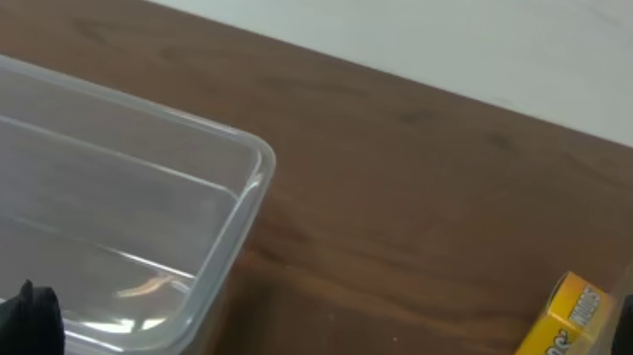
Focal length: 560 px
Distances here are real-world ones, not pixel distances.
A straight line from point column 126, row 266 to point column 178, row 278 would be 2.9 centimetres long.
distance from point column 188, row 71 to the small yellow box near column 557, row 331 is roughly 37.9 centimetres
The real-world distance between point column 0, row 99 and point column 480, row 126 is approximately 42.5 centimetres.
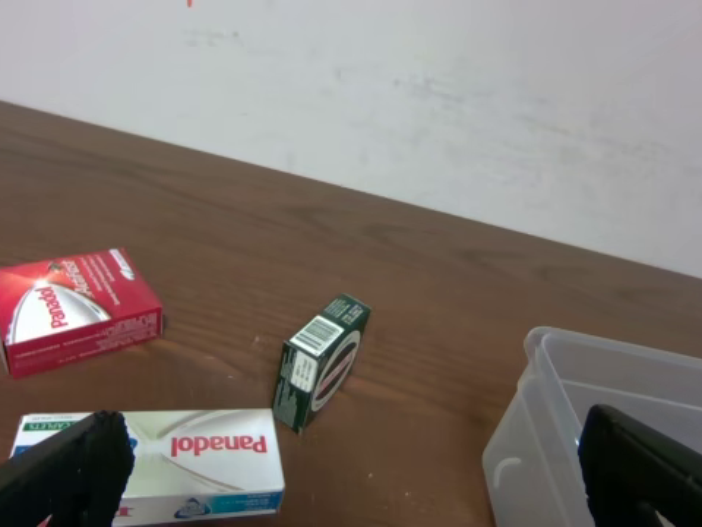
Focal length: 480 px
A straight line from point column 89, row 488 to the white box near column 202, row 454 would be 16.2 centimetres long.
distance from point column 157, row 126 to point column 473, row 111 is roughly 38.3 centimetres
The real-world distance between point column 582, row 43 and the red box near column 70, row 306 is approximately 54.8 centimetres.
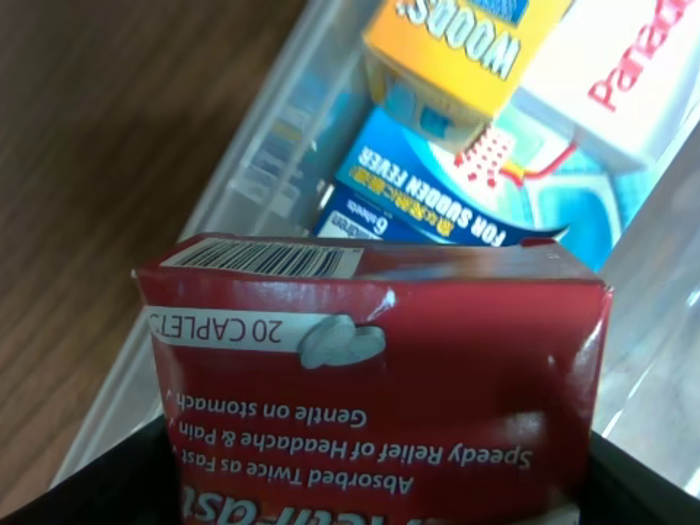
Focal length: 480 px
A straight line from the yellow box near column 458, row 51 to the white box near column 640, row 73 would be 6.6 centimetres long.
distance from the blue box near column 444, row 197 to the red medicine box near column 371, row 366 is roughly 11.8 centimetres
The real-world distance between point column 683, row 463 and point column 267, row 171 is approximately 21.3 centimetres.
